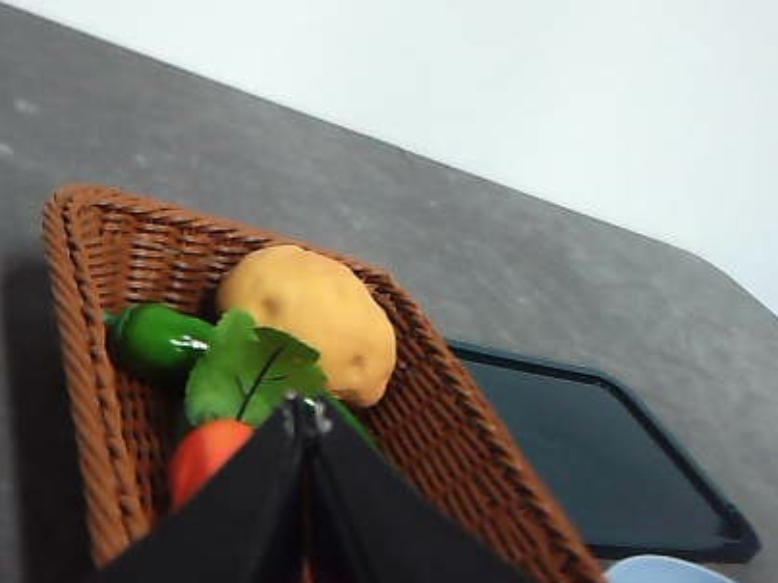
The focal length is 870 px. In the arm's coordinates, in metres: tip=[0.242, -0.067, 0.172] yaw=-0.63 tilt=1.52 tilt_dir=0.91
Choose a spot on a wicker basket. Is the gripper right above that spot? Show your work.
Wicker basket: at (122, 248)
Where the gripper would land: below the image
Error right in the image: about -0.035 m
Error up in the image: about 0.249 m
Image right, in the arm's axes = (cos(yaw), sin(yaw)) = (cos(-0.63), sin(-0.63)) = (0.808, -0.589)
Image up, in the arm's axes = (-sin(yaw), cos(yaw)) = (0.589, 0.808)
Move = error right * image right + error up * image up = -0.035 * (0.808, -0.589) + 0.249 * (0.589, 0.808) = (0.118, 0.222) m
Goal = tip + move = (0.242, -0.067) + (0.118, 0.222) = (0.360, 0.155) m
Length of the move = sqrt(0.118^2 + 0.222^2) = 0.251 m
Lined up (within 0.02 m)? 0.251 >= 0.02, so no
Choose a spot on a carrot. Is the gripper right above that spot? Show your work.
Carrot: at (207, 444)
Where the gripper would land: below the image
Error right in the image: about 0.019 m
Error up in the image: about 0.139 m
Image right, in the arm's axes = (cos(yaw), sin(yaw)) = (cos(-0.63), sin(-0.63)) = (0.808, -0.589)
Image up, in the arm's axes = (-sin(yaw), cos(yaw)) = (0.589, 0.808)
Move = error right * image right + error up * image up = 0.019 * (0.808, -0.589) + 0.139 * (0.589, 0.808) = (0.097, 0.101) m
Goal = tip + move = (0.242, -0.067) + (0.097, 0.101) = (0.339, 0.034) m
Length of the move = sqrt(0.097^2 + 0.101^2) = 0.140 m
Lined up (within 0.02 m)? 0.140 >= 0.02, so no
